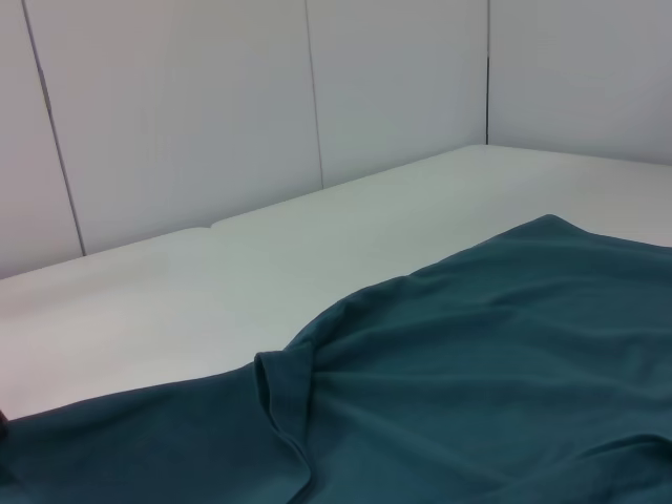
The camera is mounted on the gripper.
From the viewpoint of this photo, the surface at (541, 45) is 109.5cm away.
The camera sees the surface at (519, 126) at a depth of 117.7cm.
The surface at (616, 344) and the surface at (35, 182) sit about 65.9cm from each other.
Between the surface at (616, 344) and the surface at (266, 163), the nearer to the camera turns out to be the surface at (616, 344).
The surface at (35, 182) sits 76.8cm from the camera.
